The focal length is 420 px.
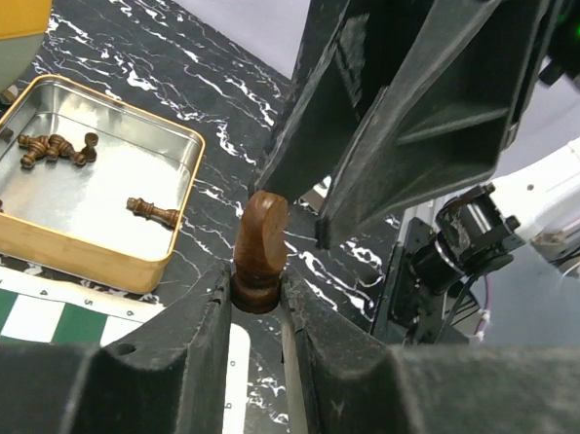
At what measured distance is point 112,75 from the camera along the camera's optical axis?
1.767ft

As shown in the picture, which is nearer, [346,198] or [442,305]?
[346,198]

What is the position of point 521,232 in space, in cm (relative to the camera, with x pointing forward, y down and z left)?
(46.0, 1.6, -24.3)

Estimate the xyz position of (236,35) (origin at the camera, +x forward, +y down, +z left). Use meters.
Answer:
(0.753, -0.327, 0.097)

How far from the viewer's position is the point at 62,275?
0.356m

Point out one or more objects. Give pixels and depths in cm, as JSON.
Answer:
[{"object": "gold tin", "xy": [51, 240], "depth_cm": 32.5}]

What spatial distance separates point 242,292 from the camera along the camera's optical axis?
0.418 feet

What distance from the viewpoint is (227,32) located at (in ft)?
2.480

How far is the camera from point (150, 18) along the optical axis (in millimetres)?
657

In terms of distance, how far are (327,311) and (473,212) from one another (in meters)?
0.429

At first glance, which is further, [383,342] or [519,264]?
[519,264]

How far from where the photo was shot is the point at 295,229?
52.4 centimetres

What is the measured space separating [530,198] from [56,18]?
633 millimetres

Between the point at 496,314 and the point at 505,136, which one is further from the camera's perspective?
the point at 496,314

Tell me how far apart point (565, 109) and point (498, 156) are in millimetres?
638

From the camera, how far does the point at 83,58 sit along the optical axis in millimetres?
532

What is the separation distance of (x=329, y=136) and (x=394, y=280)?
16.54 inches

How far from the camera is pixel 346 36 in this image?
0.455 ft
